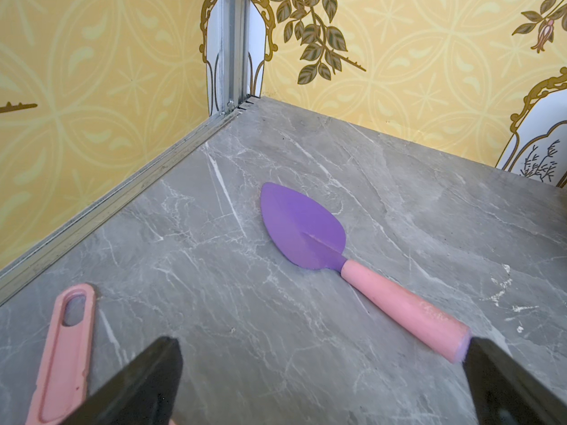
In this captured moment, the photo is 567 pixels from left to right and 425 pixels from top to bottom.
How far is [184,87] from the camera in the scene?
438mm

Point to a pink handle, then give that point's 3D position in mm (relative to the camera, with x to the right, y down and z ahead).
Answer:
(405, 310), at (90, 66, 218)

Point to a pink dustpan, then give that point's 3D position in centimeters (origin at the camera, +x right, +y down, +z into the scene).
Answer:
(66,366), at (-12.5, 8.3, 20.1)

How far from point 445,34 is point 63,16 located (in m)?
0.445

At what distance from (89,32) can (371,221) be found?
1.055 ft

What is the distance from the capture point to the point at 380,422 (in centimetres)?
19.2

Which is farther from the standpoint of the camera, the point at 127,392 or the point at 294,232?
the point at 294,232

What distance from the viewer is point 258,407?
7.70 inches

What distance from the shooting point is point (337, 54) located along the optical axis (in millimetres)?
462

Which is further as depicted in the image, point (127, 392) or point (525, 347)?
point (525, 347)

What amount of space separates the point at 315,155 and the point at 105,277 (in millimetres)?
266

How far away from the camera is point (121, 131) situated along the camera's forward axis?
0.361 metres

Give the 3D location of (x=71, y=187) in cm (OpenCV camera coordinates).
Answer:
(-20.9, -2.5, 32.7)

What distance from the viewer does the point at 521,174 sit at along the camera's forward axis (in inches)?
18.26

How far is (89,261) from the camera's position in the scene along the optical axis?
261mm

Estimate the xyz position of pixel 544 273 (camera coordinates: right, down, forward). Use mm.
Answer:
(272, 60, 292)

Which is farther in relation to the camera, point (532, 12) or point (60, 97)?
point (532, 12)

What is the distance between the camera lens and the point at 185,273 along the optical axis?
25.9 centimetres

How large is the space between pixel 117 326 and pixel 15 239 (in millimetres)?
148
